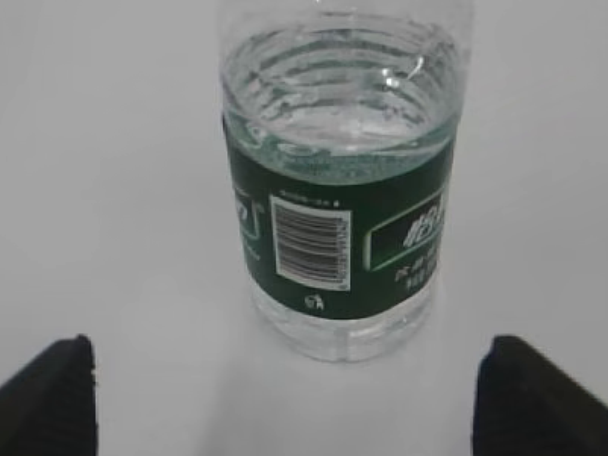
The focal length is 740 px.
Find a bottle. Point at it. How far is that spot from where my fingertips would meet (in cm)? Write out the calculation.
Where the fingertips would meet: at (281, 364), depth ≈ 12.1 cm
Bottle: at (347, 224), depth ≈ 18.2 cm
Forward = object depth − fingertip depth = 18.2 − 12.1 = 6.1 cm
Right of the fingertips ≈ 1.6 cm
Down from the fingertips ≈ -2.2 cm
Total distance = √(forward² + right² + down²) = √(6.1² + 1.6² + (-2.2)²) = 6.7 cm
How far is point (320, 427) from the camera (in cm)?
21.4
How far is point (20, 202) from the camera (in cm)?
28.7
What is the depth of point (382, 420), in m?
0.214
